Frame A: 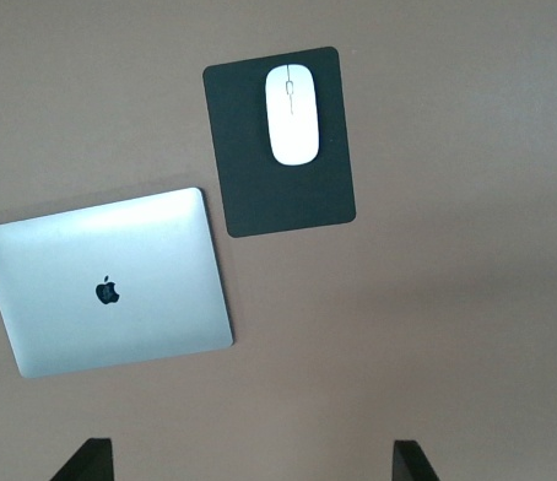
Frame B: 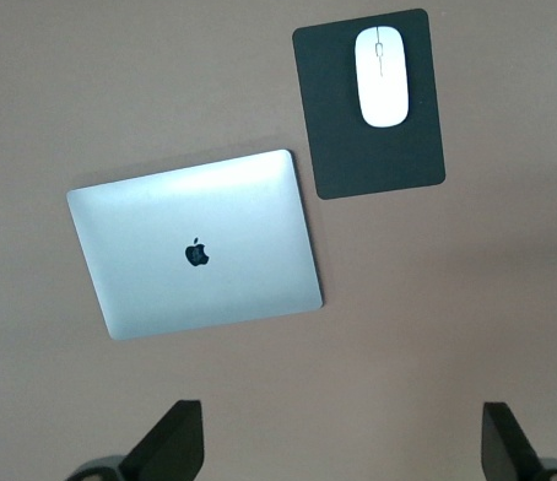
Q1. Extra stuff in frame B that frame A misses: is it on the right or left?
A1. left

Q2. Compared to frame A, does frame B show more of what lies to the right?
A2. no

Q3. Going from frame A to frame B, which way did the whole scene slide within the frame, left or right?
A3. right

